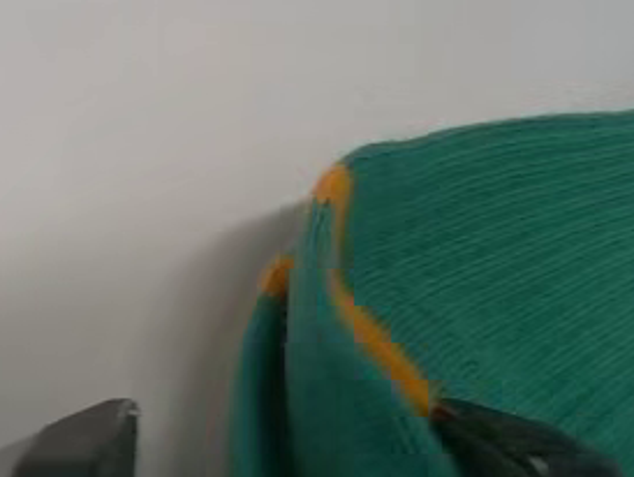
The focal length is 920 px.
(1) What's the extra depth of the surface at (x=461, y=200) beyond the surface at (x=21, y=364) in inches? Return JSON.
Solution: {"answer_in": 0.9}
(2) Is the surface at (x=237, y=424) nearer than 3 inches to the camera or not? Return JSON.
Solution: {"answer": false}
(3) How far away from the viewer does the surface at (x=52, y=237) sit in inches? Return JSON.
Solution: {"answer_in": 4.1}
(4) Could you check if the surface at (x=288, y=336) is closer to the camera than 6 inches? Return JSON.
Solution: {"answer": true}
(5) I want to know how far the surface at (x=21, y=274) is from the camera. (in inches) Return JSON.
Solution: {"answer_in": 4.0}
